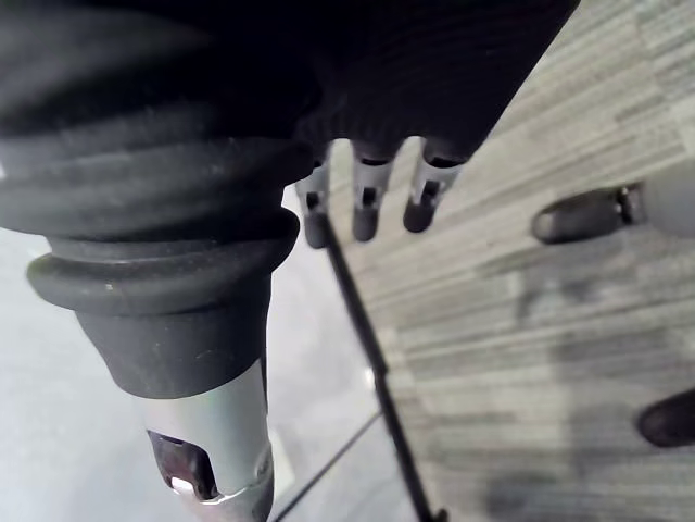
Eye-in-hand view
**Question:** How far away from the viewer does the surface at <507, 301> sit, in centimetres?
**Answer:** Its depth is about 53.9 cm.

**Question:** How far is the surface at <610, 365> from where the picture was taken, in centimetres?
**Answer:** Around 47.3 cm.

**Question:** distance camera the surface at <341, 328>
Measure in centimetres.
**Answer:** I'd estimate 65.0 cm.

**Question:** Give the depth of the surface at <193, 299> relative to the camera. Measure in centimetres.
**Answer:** Roughly 5.1 cm from the viewpoint.

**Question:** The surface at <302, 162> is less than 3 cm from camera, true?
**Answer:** no

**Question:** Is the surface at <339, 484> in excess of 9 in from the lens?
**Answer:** yes

